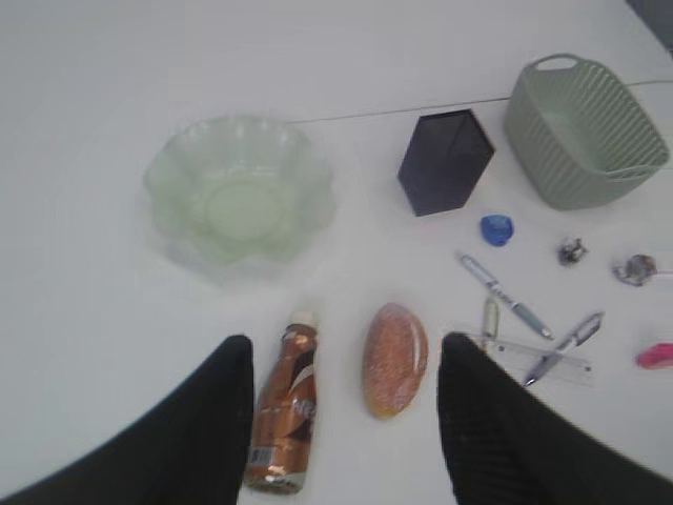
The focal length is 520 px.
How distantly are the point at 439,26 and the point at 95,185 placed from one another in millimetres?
619

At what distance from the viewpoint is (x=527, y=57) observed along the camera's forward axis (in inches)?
34.95

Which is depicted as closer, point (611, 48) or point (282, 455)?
point (282, 455)

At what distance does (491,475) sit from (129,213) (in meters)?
0.60

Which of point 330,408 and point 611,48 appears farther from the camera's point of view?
point 611,48

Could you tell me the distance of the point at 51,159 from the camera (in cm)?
64.0

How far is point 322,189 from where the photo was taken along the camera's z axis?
0.62 m

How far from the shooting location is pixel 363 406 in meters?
0.53

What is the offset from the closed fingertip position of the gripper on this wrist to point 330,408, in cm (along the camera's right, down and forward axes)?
(-0.9, 14.3, 40.5)

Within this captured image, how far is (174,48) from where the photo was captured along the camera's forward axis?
0.78 metres

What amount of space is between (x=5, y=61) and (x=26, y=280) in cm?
35.5

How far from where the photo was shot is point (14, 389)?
492 mm

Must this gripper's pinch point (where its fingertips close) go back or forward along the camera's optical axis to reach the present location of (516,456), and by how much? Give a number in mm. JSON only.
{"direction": "back", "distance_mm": 46}

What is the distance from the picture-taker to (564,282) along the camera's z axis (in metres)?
0.65

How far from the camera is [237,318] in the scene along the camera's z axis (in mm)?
563

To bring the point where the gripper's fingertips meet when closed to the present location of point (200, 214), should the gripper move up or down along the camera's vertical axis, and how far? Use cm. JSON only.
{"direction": "up", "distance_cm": 5.8}

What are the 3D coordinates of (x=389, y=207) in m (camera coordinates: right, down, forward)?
(0.068, -0.037, 0.675)

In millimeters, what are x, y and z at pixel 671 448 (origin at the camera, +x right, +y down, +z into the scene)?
(357, 227, 555)

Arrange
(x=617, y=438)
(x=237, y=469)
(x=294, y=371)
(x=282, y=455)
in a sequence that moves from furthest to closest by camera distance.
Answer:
(x=617, y=438)
(x=294, y=371)
(x=282, y=455)
(x=237, y=469)

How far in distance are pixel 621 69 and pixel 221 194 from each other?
28.71 inches

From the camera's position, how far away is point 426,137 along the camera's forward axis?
61.0 centimetres

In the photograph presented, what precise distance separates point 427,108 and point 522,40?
0.27 meters

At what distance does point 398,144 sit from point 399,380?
36.1 cm

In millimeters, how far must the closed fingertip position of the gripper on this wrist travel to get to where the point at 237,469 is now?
32

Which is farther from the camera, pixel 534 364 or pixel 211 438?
pixel 534 364

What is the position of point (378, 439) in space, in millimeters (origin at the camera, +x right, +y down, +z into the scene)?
(41, 202, 517)

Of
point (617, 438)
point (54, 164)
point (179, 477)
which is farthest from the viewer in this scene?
point (54, 164)
